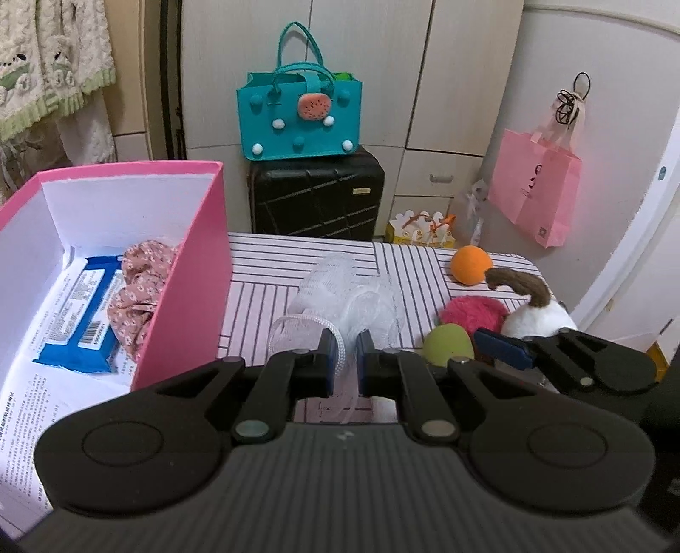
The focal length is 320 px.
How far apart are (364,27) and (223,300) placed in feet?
2.775

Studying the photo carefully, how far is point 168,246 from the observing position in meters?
0.249

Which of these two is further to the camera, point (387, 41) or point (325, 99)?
point (387, 41)

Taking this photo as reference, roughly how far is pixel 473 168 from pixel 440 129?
242mm

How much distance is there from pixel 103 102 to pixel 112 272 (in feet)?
2.965

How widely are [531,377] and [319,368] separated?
6.29 inches

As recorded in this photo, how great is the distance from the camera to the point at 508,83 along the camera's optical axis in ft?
2.970

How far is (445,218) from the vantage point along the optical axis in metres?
1.207

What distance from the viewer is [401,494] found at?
4.0 centimetres

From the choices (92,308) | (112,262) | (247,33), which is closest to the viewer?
(92,308)

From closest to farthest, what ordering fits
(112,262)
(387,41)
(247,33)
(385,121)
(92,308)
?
1. (92,308)
2. (112,262)
3. (247,33)
4. (387,41)
5. (385,121)

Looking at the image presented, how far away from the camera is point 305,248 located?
32.5 cm

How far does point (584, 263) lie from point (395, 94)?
0.735m

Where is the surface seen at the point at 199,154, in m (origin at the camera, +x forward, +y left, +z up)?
(0.856, 0.435, 0.326)

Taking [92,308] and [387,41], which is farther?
[387,41]

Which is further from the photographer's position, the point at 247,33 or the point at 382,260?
the point at 247,33

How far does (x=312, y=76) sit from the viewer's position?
66.2 centimetres

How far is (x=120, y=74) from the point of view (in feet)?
2.261

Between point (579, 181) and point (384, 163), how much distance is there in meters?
0.635

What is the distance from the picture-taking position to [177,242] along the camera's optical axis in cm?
25.1

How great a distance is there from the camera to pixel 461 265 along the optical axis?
305 millimetres

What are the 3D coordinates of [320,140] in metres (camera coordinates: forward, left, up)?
(0.752, 0.057, 0.304)

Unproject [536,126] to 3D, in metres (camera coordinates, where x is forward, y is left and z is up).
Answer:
(0.807, -0.618, 0.434)
